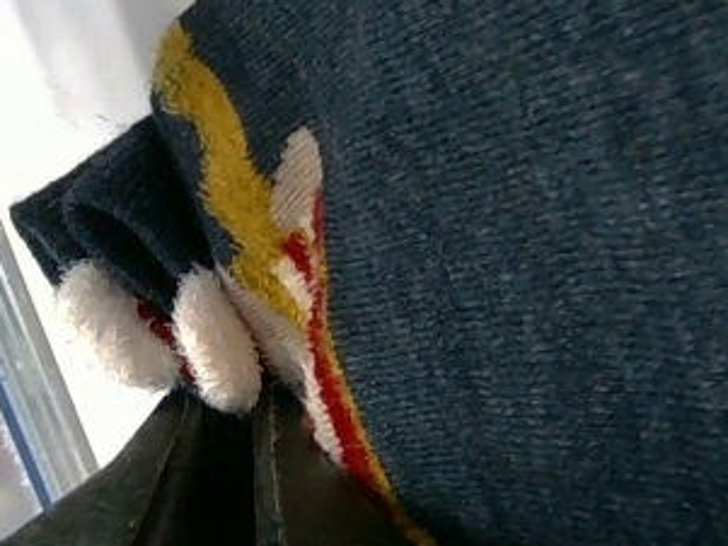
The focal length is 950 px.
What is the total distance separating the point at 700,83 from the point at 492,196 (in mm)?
19

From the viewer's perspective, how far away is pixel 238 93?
0.103 meters

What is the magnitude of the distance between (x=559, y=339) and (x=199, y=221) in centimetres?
6.2

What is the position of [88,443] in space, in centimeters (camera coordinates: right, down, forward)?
(-8.2, 5.1, 27.7)

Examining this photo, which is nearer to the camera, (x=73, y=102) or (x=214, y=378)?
(x=214, y=378)

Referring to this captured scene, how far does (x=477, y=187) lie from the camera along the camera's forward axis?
0.075m

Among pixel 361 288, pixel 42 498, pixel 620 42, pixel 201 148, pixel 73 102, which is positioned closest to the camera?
pixel 620 42

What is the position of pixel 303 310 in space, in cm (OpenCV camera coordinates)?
(-0.7, 0.4, 10.9)

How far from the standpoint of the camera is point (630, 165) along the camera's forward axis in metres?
0.064

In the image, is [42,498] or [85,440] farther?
[42,498]

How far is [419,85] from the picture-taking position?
0.077 m

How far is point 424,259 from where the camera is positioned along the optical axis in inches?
3.23

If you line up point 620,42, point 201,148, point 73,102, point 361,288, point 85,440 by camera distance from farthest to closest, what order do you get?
1. point 85,440
2. point 73,102
3. point 201,148
4. point 361,288
5. point 620,42

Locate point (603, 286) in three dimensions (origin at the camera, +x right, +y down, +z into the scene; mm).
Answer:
(17, 1, 69)

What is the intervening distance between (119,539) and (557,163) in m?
0.049

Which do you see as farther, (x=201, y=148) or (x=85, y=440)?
(x=85, y=440)

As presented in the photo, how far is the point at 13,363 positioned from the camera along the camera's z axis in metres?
0.313

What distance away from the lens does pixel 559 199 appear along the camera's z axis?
2.74 inches

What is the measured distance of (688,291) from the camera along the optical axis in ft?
0.210

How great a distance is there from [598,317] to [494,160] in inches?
0.55

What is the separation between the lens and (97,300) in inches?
4.98

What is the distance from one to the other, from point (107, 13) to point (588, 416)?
0.112 m
